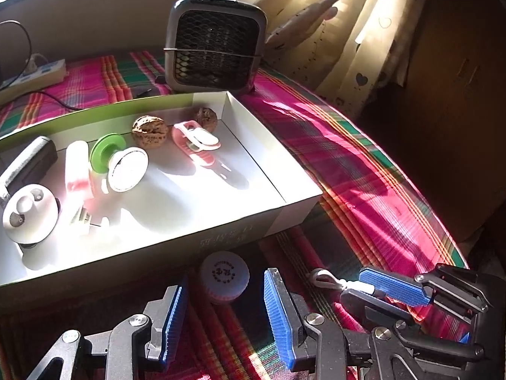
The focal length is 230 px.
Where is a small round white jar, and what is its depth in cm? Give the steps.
Pixel: (224, 276)
Edges: (214, 252), (235, 299)
Apparent size = sqrt((235 - 214)^2 + (299 - 252)^2) = 51 px
Real size ≈ 2.7 cm
Depth = focal length * real size / apparent size = 230 * 2.7 / 51 = 12.2 cm
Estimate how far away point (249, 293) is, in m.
0.135
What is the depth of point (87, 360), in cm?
6.1
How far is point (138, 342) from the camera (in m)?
0.068
